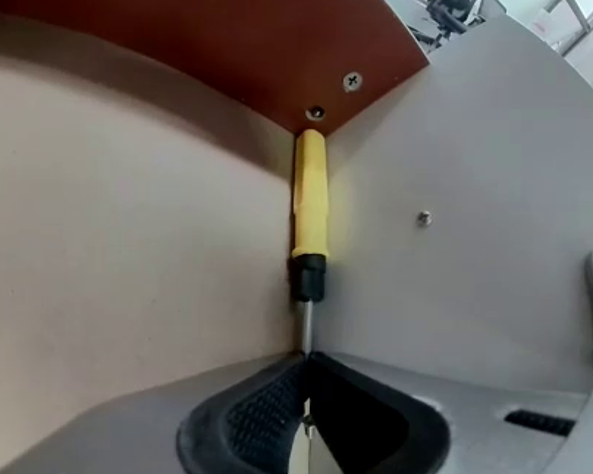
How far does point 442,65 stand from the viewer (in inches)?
3.59

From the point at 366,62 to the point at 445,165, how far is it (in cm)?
7.4

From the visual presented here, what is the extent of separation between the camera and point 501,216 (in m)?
0.062

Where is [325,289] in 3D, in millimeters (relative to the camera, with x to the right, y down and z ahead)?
(17, 32, 130)

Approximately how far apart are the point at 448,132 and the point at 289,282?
0.116 m

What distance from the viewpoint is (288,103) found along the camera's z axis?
0.132 metres

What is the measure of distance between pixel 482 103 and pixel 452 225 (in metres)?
0.060

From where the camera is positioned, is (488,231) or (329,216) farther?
(329,216)

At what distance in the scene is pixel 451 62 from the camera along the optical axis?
0.087 metres

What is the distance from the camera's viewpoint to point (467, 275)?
0.223ft

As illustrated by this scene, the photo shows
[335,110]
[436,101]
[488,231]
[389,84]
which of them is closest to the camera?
[488,231]

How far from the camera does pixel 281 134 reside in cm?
15.1

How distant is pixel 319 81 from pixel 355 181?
64mm

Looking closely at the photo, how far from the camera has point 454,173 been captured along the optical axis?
0.263 ft

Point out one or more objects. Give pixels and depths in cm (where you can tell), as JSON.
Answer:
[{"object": "red-brown panel", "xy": [166, 6]}, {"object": "drawer", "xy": [93, 241]}, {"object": "screwdriver", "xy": [308, 204], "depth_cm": 13.5}]

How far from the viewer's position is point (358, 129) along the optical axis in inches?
5.15

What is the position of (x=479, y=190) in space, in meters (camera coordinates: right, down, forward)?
(0.071, -0.019, 0.071)

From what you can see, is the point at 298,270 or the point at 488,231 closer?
the point at 488,231
